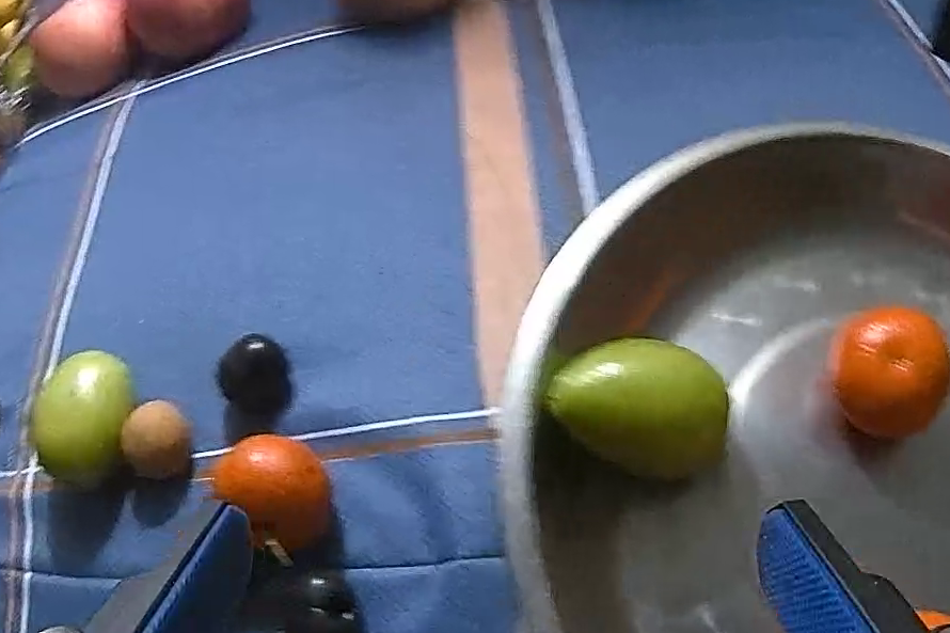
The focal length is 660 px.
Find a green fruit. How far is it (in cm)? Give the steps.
Position in the image: (642, 402)
Opposite edges: (614, 463), (673, 343)
Apparent size = √((673 − 614)² + (463 − 343)²) = 134 px
Physical size ≈ 3.5 cm
Depth = focal length × physical size ÷ apparent size = 660 × 3.5 ÷ 134 = 17.2 cm
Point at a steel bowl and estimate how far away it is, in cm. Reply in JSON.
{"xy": [755, 239], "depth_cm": 21.5}
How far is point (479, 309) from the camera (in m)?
0.223
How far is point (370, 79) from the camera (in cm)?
29.0
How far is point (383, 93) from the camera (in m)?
0.284
